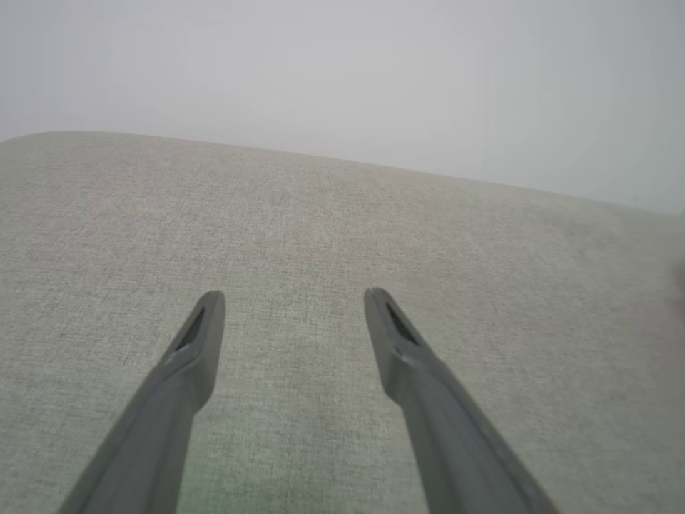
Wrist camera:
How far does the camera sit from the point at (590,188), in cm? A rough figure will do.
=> 61 cm
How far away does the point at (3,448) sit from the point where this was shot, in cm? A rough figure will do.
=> 12 cm
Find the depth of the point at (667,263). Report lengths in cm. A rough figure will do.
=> 31 cm
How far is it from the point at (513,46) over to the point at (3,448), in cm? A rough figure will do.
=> 60 cm
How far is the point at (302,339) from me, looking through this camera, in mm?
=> 180 mm
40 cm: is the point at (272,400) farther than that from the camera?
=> no
